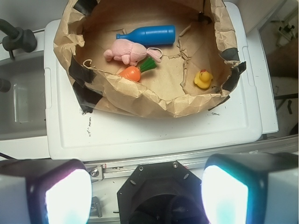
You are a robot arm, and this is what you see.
[request] Looking at this photo, what's the depth of the white worktop at (154, 133) (mm)?
[reply] about 291 mm
[request] the point at (142, 69) or the point at (17, 107) nearer to camera
[reply] the point at (142, 69)
[request] Checking: how far is the point at (245, 100) from my camera right now (mm)?
[reply] about 294 mm
[request] Give the depth of the point at (239, 138) relative to the camera. Give it in mm.
[reply] about 288 mm
[request] Please verify whether the lens is less than 500 mm from the point at (52, 124). Write 1 for yes and 0 for no.
[reply] 1
[request] what is distance of the point at (57, 68) to the camera
Give it in mm.
[reply] about 305 mm
